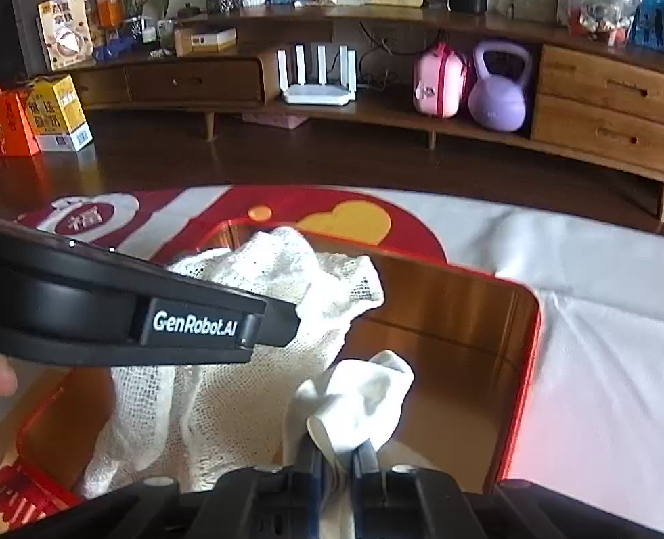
est. distance the spot at pixel (x=178, y=313) to the spot at pixel (x=520, y=107) (m): 1.41
distance camera to the spot at pixel (x=387, y=496) (m): 0.09
nearer to lens (the spot at pixel (x=145, y=105) / the spot at pixel (x=178, y=313)): spot at pixel (x=178, y=313)
range to the spot at pixel (x=190, y=36) (m): 1.54
the spot at pixel (x=342, y=49) depth value (m): 1.55
distance from the spot at pixel (x=145, y=105) to the spot at pixel (x=342, y=49) (m): 0.76
depth of the spot at pixel (x=350, y=149) (m): 1.62
